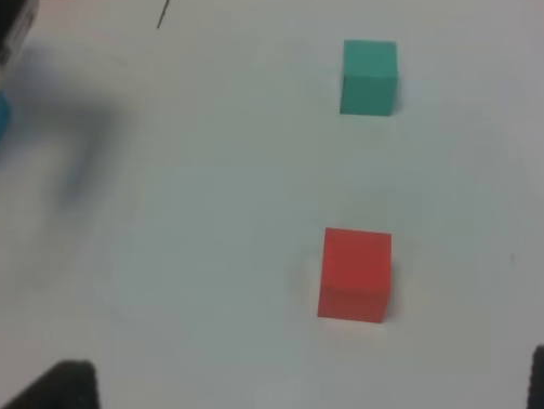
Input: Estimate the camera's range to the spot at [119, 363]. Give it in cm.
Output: 38.4
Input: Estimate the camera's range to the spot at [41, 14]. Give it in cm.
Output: 60.1
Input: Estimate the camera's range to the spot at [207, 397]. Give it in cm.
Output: 37.1
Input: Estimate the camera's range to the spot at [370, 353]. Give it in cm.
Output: 39.0
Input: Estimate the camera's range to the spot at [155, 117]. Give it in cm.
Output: 51.8
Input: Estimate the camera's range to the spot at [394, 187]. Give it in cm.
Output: 47.4
